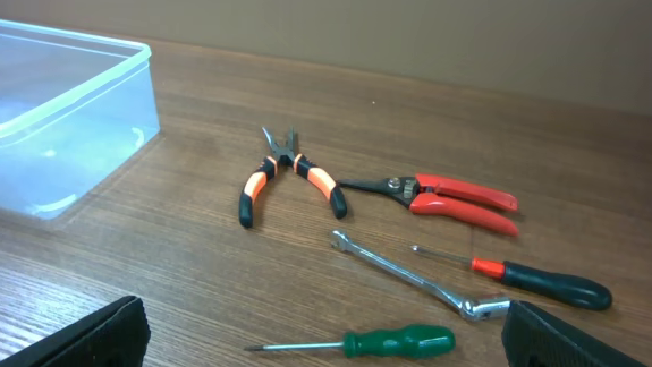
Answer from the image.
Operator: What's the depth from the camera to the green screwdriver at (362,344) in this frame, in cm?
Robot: 23.7 cm
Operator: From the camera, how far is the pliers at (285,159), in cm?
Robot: 39.6 cm
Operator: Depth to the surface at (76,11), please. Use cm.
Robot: 68.1 cm
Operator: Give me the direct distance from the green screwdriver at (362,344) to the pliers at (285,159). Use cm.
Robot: 21.6 cm
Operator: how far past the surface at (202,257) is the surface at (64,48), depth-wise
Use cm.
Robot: 9.7 cm
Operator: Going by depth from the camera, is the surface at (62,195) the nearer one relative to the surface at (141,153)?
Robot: yes
